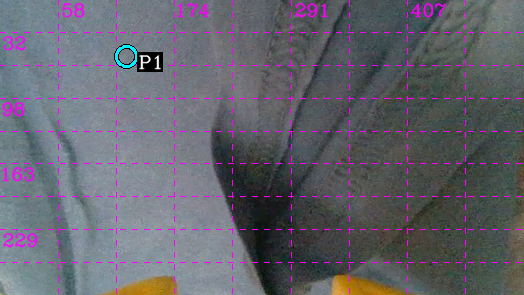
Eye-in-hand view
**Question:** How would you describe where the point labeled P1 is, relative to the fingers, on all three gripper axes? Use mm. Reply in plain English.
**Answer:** 35 mm to the left, 46 mm up and 41 mm forward, relative to the hand.

